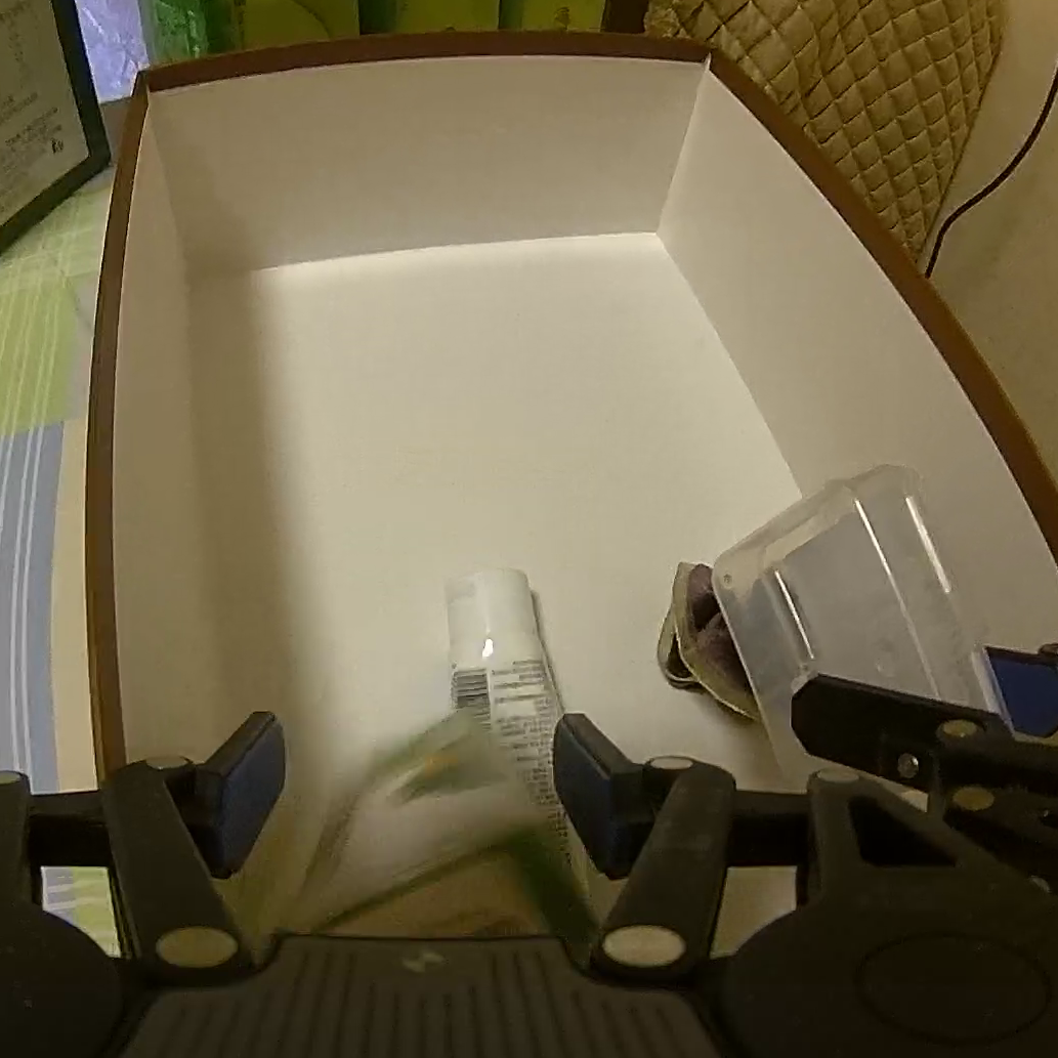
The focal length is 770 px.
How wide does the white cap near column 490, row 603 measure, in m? 0.028 m.
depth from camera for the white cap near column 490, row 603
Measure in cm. 24.1 cm.
